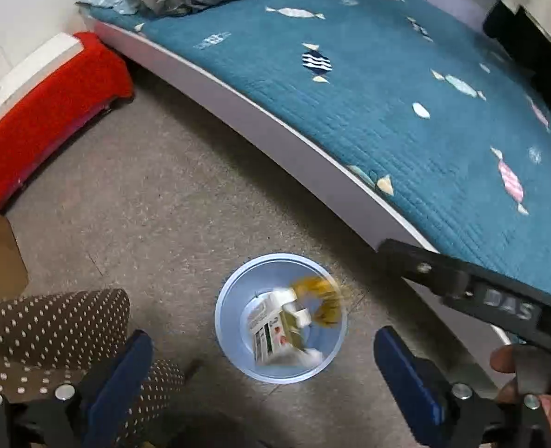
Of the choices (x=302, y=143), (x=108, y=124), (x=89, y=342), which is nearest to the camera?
(x=89, y=342)

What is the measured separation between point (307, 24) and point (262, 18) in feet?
0.409

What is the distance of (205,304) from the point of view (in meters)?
0.758

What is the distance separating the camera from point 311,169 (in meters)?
0.547

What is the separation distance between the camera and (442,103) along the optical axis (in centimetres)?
54.6

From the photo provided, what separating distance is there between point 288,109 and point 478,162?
405 mm

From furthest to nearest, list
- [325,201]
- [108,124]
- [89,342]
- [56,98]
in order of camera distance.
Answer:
[108,124]
[56,98]
[325,201]
[89,342]

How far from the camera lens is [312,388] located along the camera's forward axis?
0.685m

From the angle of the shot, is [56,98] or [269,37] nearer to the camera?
[269,37]

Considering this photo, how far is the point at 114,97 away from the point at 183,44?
22.70 inches

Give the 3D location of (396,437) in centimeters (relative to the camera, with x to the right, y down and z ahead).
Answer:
(38.5, 63.6, 63.1)

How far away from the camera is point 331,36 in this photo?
2.056 ft

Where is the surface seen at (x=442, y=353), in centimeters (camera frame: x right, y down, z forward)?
(54.5, 39.8, 73.2)

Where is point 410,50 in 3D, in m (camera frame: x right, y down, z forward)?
(0.385, -0.502, 0.639)

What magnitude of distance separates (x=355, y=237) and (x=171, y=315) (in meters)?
0.593

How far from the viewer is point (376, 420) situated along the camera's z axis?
0.653 m

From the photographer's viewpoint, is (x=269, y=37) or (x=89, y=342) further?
(x=269, y=37)

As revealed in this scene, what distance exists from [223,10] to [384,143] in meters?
0.632

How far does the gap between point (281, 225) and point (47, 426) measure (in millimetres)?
826

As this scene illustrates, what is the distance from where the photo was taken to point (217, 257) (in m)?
0.814

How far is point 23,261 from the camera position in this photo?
74.8cm

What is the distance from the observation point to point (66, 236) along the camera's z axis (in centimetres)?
80.6

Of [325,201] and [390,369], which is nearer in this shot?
[390,369]
